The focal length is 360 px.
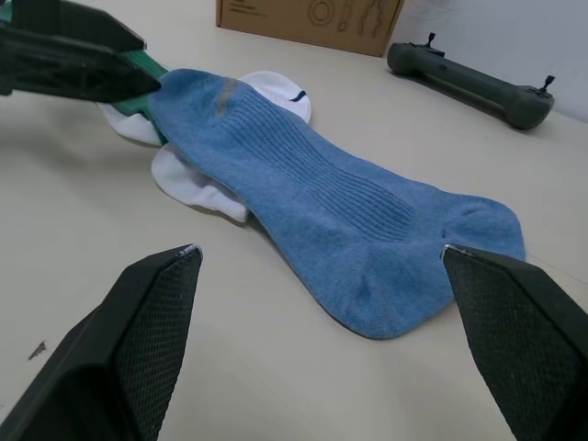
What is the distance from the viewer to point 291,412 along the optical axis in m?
0.126

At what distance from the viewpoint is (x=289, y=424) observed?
0.122 meters

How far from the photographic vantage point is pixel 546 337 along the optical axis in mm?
62

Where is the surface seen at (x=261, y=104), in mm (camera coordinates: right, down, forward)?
(-23, -78, 245)

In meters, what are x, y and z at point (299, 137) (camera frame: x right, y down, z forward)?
(0.004, -0.056, 0.247)

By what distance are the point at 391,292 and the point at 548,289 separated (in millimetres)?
109

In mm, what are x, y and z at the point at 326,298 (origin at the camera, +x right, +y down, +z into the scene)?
(15, 36, 165)

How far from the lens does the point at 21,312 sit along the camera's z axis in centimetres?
13.5

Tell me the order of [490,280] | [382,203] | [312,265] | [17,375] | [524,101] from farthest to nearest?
1. [524,101]
2. [382,203]
3. [312,265]
4. [17,375]
5. [490,280]

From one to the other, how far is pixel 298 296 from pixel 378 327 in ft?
0.125

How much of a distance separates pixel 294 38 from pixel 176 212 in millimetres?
420

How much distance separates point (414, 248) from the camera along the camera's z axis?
0.190m

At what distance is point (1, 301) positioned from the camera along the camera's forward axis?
0.137 m

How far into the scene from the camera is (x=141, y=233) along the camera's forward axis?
179mm

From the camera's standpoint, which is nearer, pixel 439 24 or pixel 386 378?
pixel 386 378

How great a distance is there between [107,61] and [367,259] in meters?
0.166

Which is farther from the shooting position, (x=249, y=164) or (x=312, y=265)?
(x=249, y=164)

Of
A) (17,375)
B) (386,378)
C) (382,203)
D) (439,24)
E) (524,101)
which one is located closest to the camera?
(17,375)

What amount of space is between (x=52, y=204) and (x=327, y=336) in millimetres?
153

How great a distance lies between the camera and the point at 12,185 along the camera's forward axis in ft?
0.612

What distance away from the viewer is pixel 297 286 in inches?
6.77

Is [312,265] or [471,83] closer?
[312,265]
